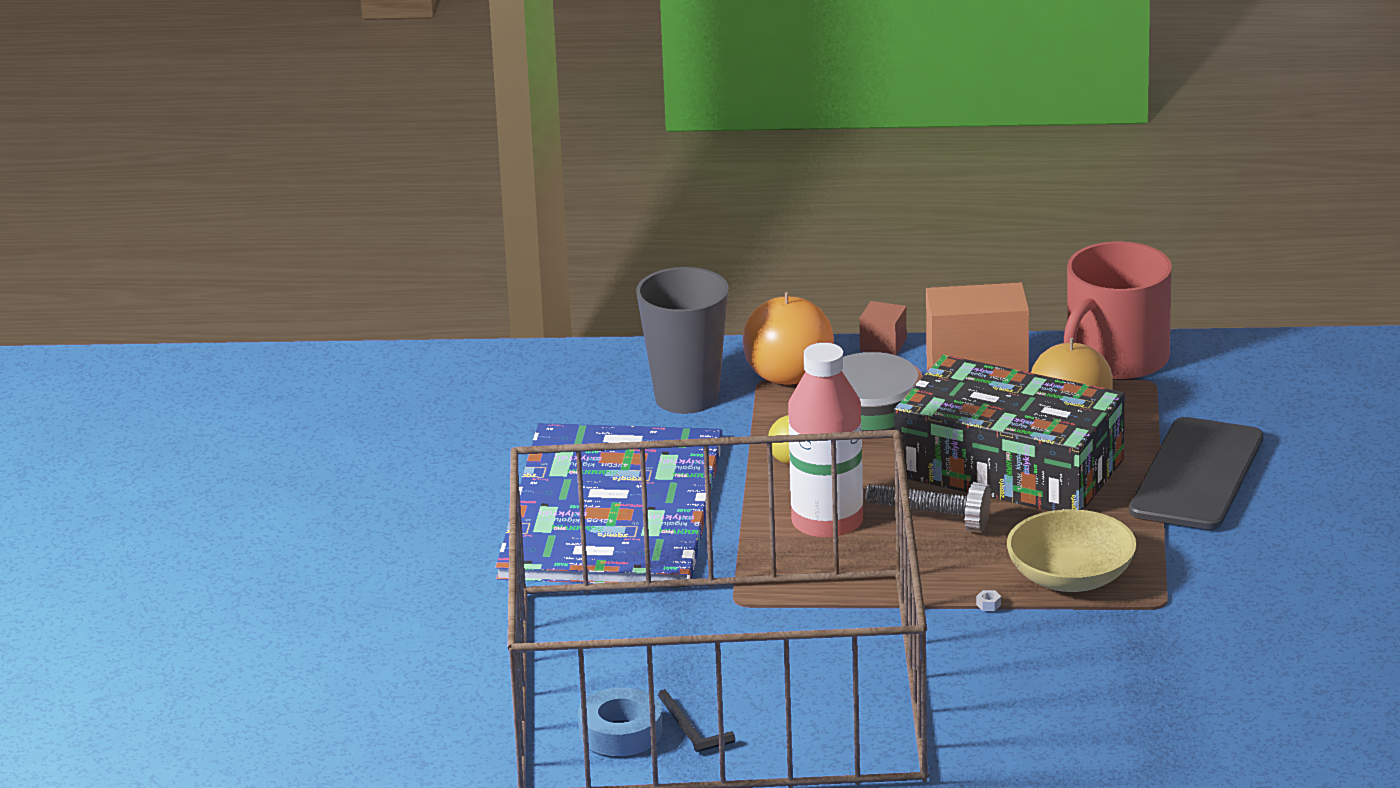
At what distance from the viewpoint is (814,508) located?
344.3 cm

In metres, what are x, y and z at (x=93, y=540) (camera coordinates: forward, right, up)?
(3.494, -0.479, -0.116)

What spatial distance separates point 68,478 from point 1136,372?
0.878m

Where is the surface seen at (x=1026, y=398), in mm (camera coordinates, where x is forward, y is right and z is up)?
(3504, 259, -4)

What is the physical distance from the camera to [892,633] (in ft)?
10.164

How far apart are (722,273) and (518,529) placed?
2.105 m

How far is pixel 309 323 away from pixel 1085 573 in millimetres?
2093

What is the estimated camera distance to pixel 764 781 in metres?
3.159

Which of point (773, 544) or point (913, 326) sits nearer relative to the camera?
point (773, 544)

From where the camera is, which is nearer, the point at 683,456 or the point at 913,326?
the point at 683,456

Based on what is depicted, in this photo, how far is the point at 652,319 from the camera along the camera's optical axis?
358.9 centimetres

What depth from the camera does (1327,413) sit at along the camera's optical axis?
3598mm

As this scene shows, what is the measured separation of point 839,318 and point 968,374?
5.743 ft

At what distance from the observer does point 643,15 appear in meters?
6.046

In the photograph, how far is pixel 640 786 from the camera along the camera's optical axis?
10.364ft

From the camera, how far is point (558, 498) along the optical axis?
350.2 cm

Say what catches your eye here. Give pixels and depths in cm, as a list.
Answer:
- bolt (942, 503): 345.0 cm
- mug (1121, 305): 361.8 cm

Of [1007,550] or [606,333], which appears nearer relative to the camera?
[1007,550]
